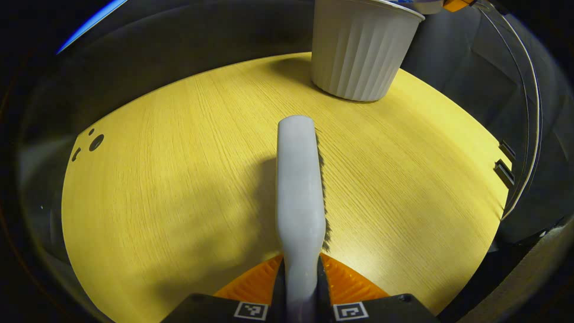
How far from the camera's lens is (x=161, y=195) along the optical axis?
18.6 cm

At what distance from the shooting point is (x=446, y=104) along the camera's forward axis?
14.28 inches

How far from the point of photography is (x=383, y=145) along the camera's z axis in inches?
9.72

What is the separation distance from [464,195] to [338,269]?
26.4cm

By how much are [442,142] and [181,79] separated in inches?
22.26

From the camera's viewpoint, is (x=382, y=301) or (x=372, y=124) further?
(x=372, y=124)

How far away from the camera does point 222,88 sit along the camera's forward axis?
1.028 ft

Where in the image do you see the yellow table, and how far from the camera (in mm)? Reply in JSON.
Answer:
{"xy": [172, 190], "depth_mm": 191}

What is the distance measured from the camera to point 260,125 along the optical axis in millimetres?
255

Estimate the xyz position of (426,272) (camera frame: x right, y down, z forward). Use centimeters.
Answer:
(15.5, 14.2, 13.4)

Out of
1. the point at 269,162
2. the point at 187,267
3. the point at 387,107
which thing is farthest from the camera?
the point at 387,107

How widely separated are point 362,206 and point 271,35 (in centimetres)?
44.3

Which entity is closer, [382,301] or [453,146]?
[382,301]

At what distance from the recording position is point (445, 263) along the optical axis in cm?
13.6

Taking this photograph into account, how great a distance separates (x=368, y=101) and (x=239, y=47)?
0.31 metres

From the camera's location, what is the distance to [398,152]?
241 millimetres

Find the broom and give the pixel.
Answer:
[300,190]

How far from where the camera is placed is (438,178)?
8.46 inches

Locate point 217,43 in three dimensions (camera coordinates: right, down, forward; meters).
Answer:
(-0.152, -0.284, 0.310)
